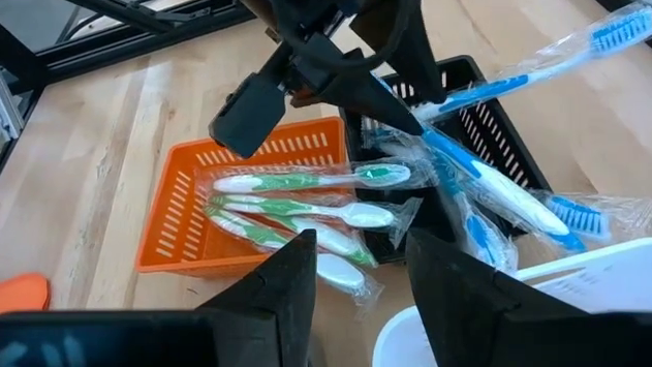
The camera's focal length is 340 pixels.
point 181,191 observed depth: 28.1 centimeters
farther target (point 343,257, point 36,292): Point 36,292
estimated depth of point 215,240: 28.9 centimeters
point 607,293 depth (from camera): 16.8 centimeters
